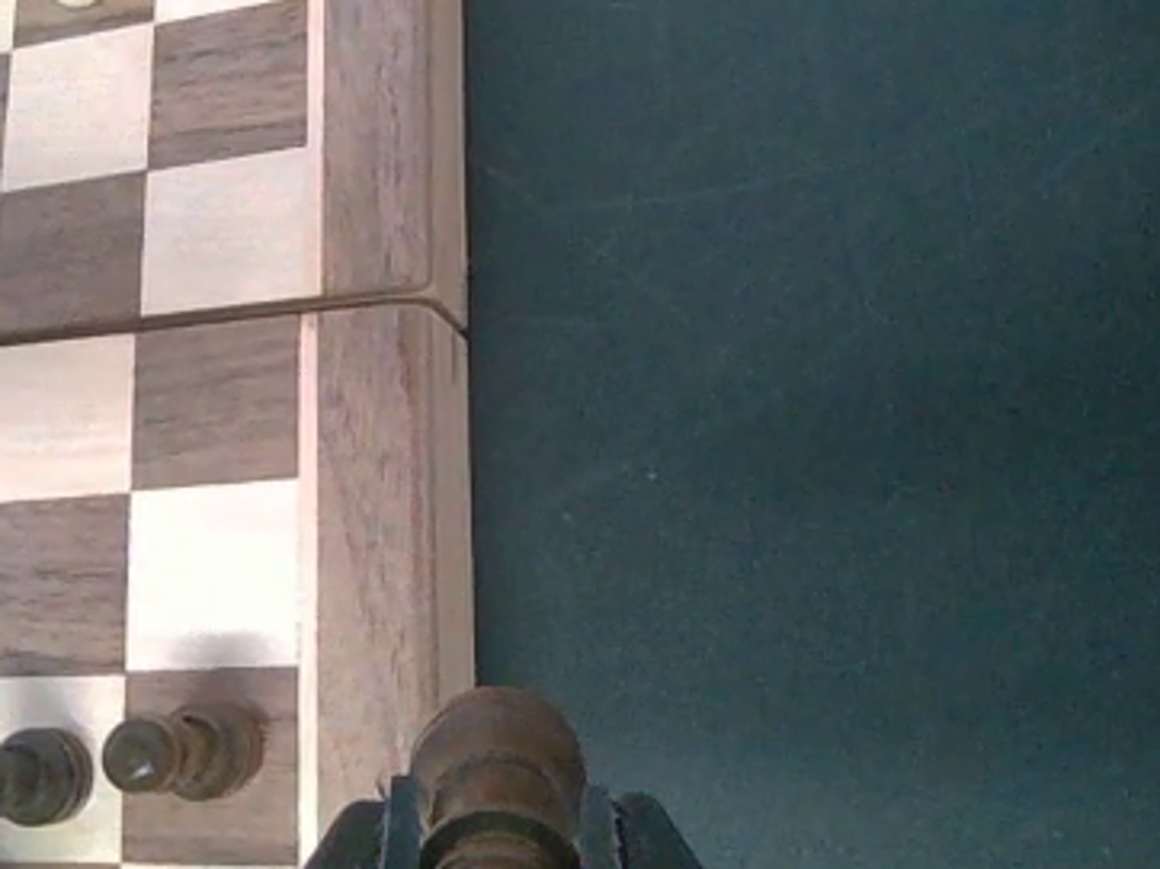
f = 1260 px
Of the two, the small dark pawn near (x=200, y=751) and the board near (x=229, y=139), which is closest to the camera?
The small dark pawn.
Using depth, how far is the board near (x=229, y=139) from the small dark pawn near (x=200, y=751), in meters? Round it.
0.10 m.
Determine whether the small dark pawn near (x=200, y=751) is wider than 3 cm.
No.
